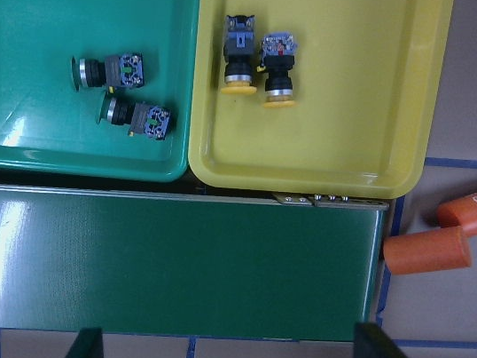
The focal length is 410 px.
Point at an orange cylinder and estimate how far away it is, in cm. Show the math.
Pixel: (434, 250)
Edge pixels: (424, 231), (429, 271)
Size in the image = sqrt((429 - 424)**2 + (271 - 231)**2) = 40 px
Physical size ~ 4.5 cm
Depth = focal length * physical size / size in the image = 410 * 4.5 / 40 = 46.1 cm
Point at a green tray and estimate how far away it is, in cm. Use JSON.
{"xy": [22, 116], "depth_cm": 45.9}
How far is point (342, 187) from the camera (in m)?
0.461
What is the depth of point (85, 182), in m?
0.476
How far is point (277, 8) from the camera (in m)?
0.449
